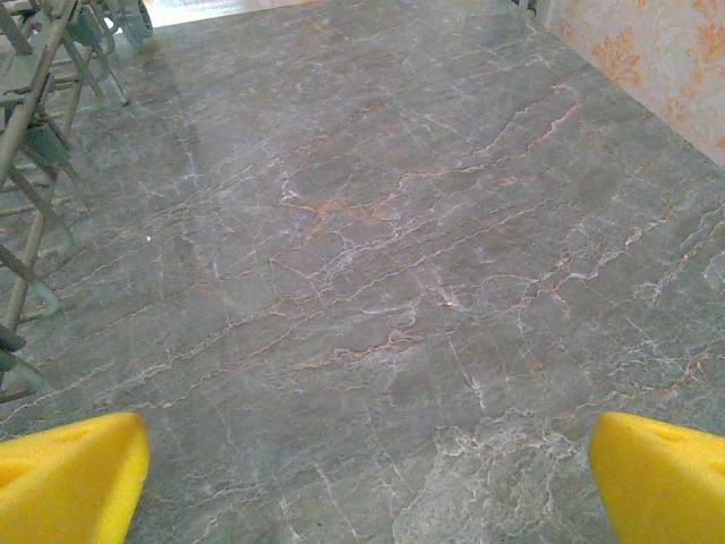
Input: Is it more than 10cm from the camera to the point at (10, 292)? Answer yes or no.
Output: Yes.
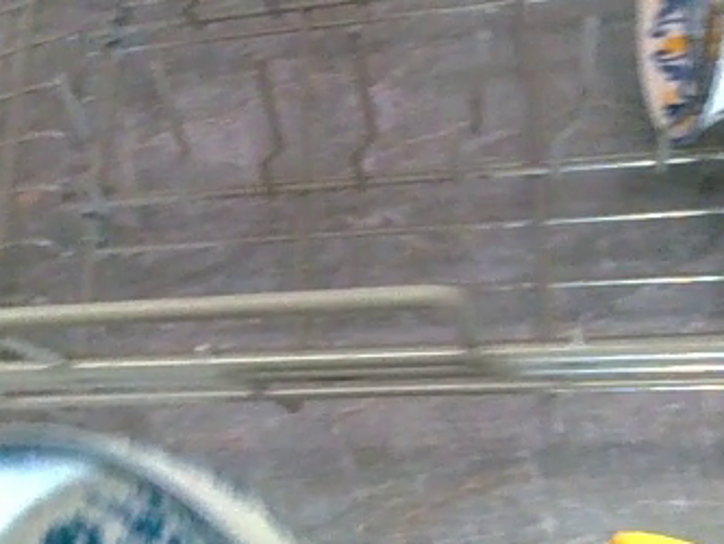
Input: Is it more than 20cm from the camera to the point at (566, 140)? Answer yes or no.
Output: Yes.
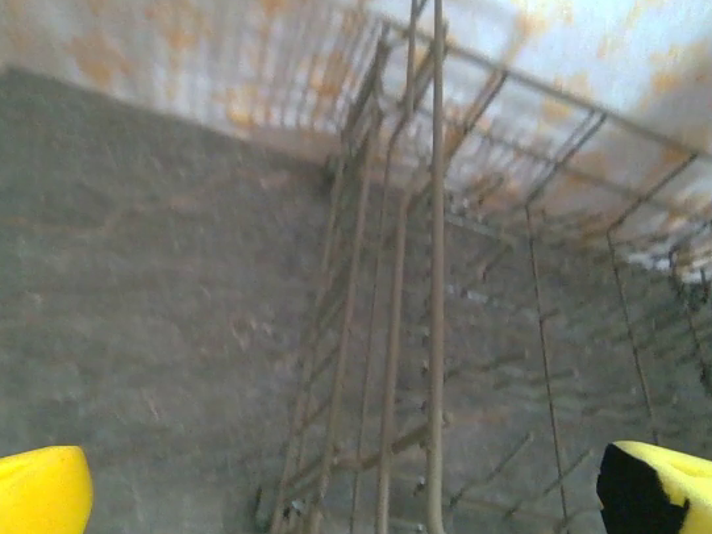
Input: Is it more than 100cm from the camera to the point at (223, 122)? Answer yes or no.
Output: No.
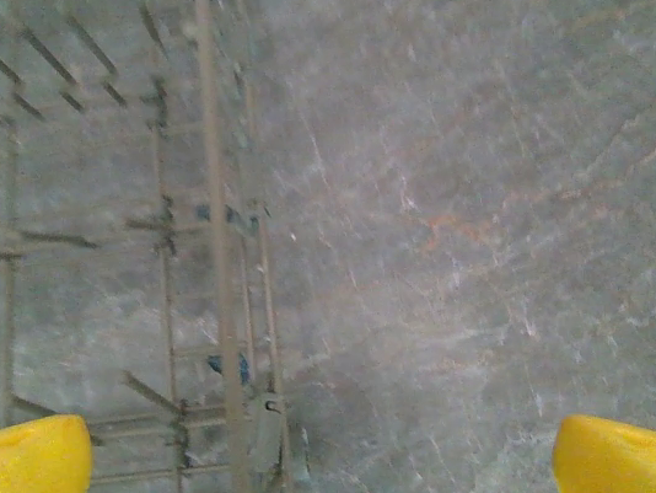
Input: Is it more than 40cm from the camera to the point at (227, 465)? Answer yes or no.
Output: No.
